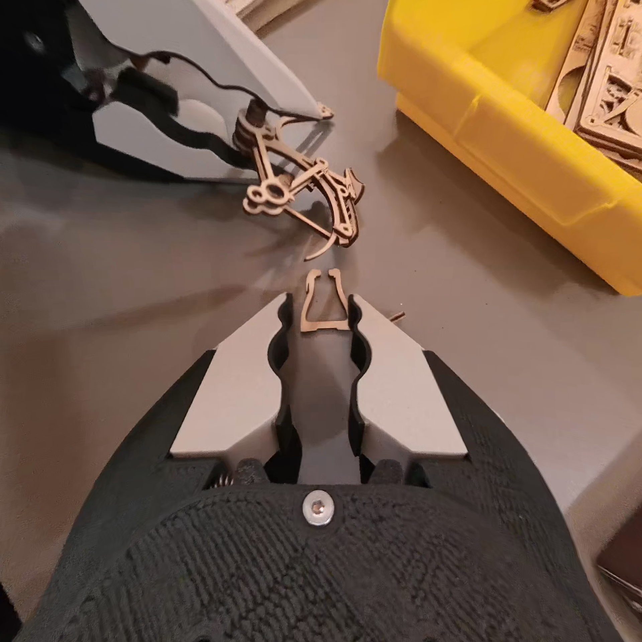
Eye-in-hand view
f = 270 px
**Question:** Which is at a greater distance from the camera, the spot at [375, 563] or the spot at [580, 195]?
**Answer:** It's the spot at [580, 195].

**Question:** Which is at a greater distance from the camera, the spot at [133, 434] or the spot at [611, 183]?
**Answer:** It's the spot at [611, 183].

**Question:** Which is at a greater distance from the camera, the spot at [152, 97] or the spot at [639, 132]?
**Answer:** It's the spot at [639, 132].

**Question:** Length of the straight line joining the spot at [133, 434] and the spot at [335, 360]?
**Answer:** About 9.8 cm, straight-line.

